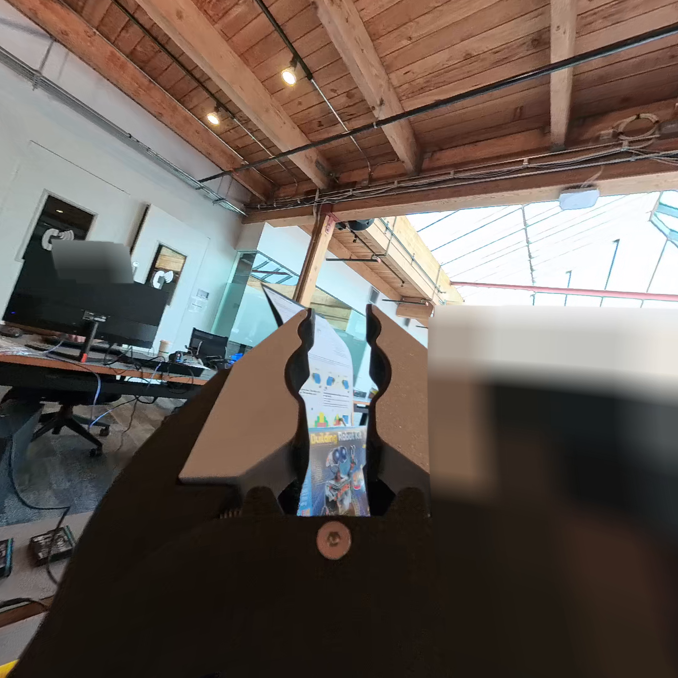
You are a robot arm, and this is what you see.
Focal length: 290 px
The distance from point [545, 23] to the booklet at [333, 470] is 2.86 meters.
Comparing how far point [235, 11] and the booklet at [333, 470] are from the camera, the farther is point [235, 11].
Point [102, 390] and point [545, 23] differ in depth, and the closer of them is point [102, 390].
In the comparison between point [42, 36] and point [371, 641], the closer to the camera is point [371, 641].
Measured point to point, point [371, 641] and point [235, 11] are 3.52 meters apart.
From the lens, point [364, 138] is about 3.16 meters away.
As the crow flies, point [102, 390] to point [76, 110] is 3.79 meters.
